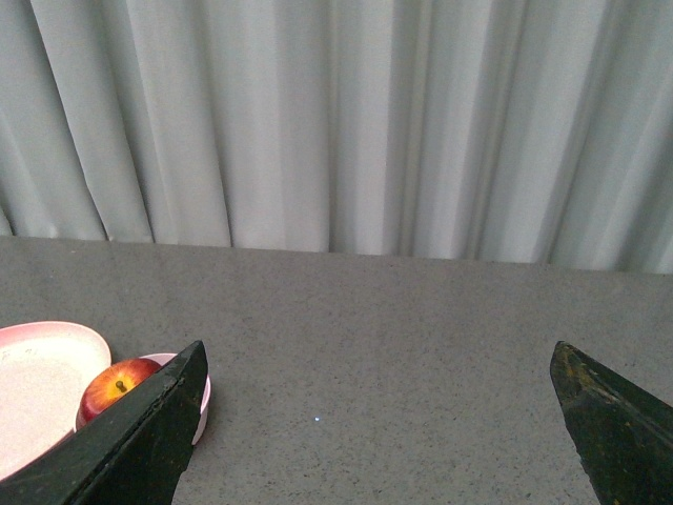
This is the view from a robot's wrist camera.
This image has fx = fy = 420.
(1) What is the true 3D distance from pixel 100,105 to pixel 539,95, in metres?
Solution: 0.642 m
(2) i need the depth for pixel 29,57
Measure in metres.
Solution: 0.591 m
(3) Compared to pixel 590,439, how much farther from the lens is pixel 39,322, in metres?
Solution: 0.441 m
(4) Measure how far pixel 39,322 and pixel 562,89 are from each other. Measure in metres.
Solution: 0.763 m
